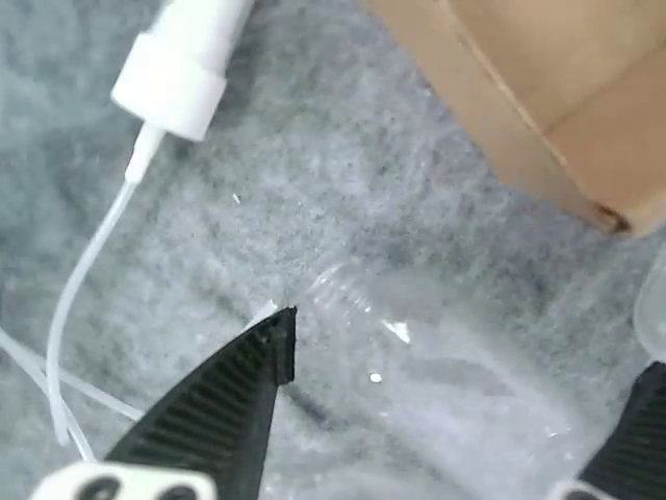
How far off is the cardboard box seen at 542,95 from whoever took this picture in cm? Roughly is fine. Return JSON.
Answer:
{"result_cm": 13}
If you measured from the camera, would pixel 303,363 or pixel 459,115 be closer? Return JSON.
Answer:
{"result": "pixel 459,115"}
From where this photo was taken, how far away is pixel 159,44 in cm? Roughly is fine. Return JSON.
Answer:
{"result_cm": 12}
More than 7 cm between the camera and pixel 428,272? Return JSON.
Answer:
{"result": true}
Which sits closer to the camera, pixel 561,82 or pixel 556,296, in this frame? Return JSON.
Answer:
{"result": "pixel 561,82"}
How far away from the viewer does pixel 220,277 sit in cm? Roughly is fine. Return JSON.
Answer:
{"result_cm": 15}
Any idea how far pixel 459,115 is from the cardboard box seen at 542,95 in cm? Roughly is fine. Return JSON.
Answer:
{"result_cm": 2}
